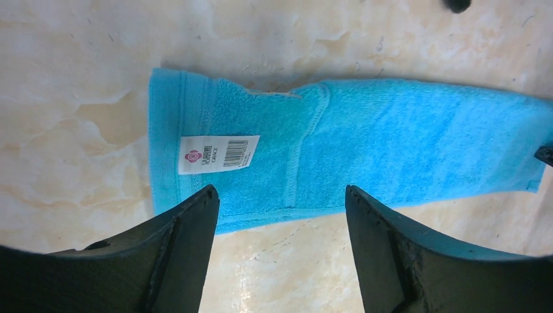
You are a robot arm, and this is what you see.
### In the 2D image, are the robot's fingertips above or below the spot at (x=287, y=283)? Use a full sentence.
In the 2D image, the robot's fingertips are above the spot at (x=287, y=283).

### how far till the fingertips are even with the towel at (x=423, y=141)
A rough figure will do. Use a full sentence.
The gripper's remaining advance to be level with the towel is 4 in.

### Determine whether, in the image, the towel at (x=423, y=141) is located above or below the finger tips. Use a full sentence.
The towel at (x=423, y=141) appears above the finger tips in the image.

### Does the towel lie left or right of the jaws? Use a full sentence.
The towel is positioned to the gripper's right.

